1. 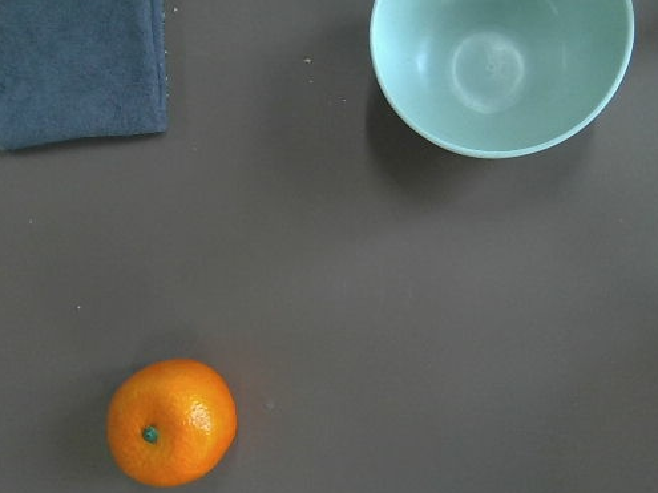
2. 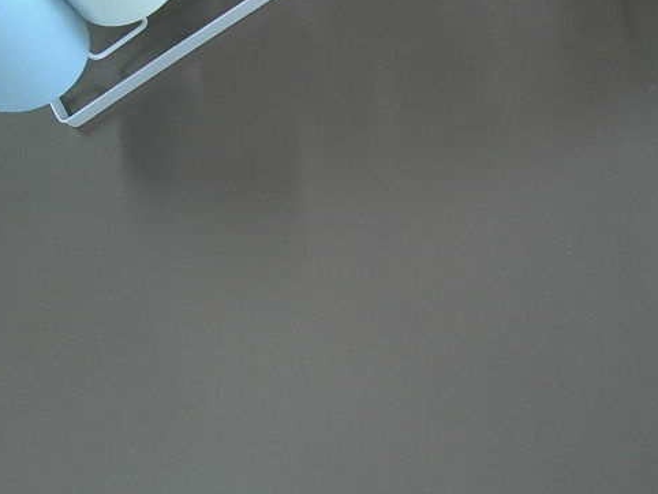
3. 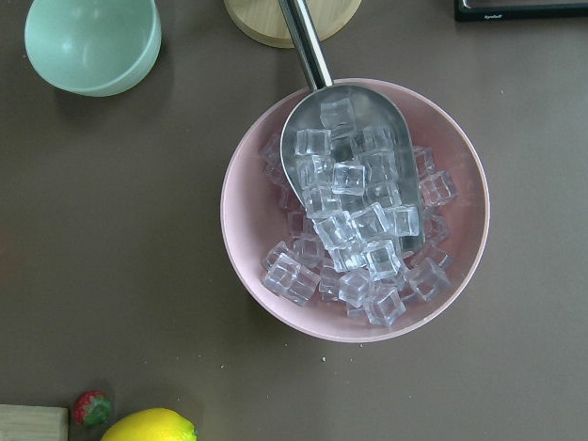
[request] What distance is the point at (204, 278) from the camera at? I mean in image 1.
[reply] 39.8 cm.
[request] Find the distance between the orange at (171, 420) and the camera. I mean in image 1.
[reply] 33.8 cm.
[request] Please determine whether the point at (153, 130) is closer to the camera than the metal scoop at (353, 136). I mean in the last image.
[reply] No.
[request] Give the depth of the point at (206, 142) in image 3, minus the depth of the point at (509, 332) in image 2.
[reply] 7.3 cm.
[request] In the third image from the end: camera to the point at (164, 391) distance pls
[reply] 34.2 cm.
